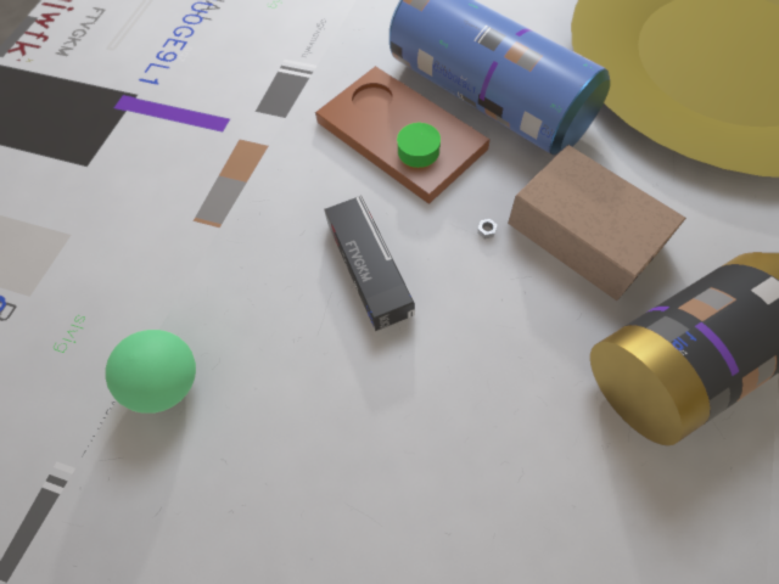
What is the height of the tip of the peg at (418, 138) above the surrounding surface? 10 mm
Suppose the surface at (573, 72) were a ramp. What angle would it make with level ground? 6 deg
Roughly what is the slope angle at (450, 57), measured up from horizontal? 62 deg
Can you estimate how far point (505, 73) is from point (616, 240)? 113 mm
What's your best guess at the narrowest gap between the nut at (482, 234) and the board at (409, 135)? 32 mm
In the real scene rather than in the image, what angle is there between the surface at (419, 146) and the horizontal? 0 deg
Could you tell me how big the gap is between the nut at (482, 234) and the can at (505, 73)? 54 mm
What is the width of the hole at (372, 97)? 27 mm
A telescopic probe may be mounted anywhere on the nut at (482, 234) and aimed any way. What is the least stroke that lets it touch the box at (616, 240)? 8 mm
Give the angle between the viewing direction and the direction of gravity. 27 deg
